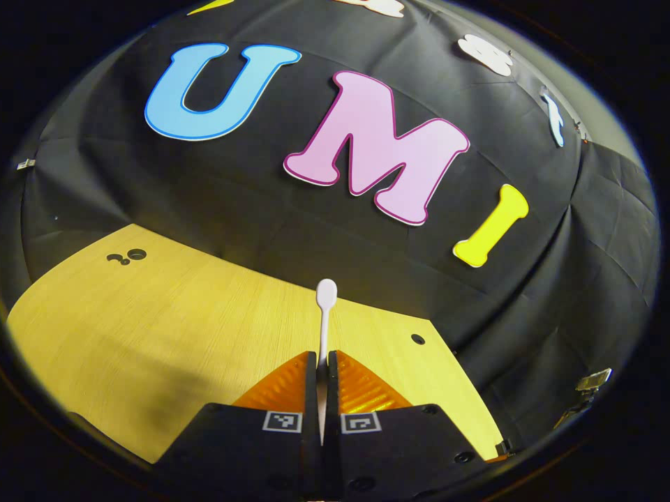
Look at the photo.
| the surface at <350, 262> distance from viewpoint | 0.562 m |
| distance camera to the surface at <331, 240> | 0.523 m |
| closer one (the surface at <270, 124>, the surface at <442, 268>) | the surface at <270, 124> |
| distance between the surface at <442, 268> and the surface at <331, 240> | 0.334 m |
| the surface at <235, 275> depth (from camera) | 0.528 m |
